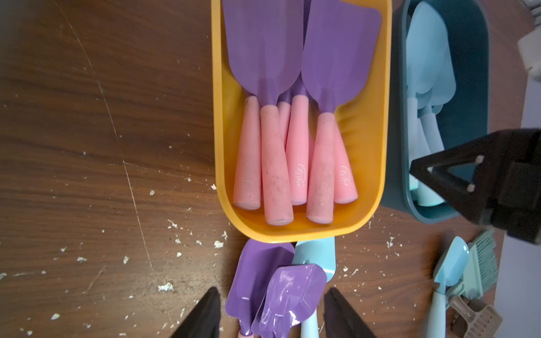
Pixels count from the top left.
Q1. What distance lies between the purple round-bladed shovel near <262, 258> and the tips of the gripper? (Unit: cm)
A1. About 12.0 centimeters

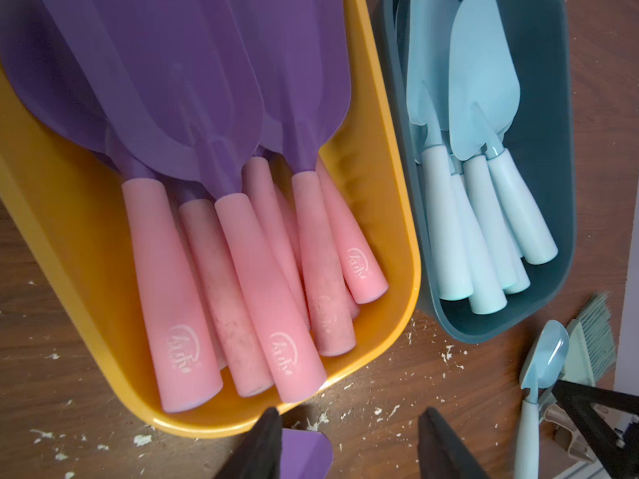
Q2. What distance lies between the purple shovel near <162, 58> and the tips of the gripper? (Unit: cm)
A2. About 16.4 centimeters

